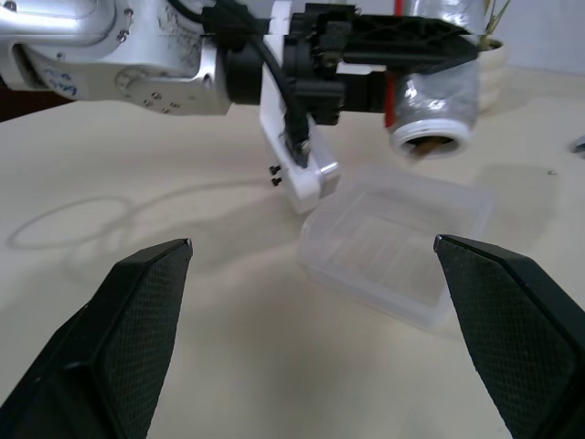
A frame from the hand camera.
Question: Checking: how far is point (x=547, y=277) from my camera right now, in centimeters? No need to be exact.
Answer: It's roughly 7 cm from the lens.

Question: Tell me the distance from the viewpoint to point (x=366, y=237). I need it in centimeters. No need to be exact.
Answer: It's 28 cm away.

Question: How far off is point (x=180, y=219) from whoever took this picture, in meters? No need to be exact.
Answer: Somewhere near 0.33 m.

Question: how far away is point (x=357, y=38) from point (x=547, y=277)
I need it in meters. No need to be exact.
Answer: Estimated: 0.14 m.

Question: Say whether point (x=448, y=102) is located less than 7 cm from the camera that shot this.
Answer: No

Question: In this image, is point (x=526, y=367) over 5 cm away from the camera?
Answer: Yes

